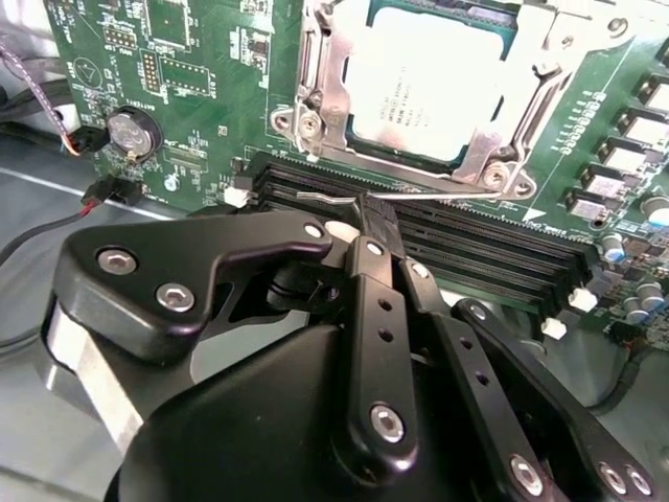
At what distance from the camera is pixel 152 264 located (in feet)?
0.252

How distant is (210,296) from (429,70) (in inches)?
3.78

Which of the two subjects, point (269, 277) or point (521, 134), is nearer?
point (269, 277)

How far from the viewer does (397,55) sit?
12.6 centimetres

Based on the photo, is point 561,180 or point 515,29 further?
point 561,180

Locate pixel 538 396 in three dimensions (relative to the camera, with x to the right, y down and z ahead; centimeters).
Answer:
(4.7, 3.4, 9.4)

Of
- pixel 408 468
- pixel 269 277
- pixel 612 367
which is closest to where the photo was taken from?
pixel 408 468

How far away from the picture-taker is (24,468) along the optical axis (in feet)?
0.407

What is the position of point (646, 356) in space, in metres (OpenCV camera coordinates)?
(0.130, 0.045, 0.170)

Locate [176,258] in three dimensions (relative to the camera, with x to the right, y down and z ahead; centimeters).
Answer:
(-3.1, 0.2, 8.1)

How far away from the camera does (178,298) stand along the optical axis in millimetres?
73

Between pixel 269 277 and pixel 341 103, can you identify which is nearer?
pixel 269 277

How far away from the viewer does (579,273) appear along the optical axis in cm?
15.8

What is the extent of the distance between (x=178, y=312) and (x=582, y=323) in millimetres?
189

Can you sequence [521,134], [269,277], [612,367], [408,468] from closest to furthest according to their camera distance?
[408,468], [269,277], [521,134], [612,367]

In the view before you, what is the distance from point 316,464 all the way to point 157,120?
16.1cm

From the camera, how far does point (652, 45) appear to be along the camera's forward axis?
11.4cm

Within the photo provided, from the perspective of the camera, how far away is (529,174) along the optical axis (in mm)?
148

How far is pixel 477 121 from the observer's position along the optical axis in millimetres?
134

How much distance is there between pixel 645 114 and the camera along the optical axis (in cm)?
12.2

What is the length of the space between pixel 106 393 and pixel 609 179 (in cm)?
15.3

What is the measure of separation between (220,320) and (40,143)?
0.196 metres

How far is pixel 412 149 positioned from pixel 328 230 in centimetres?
4.4
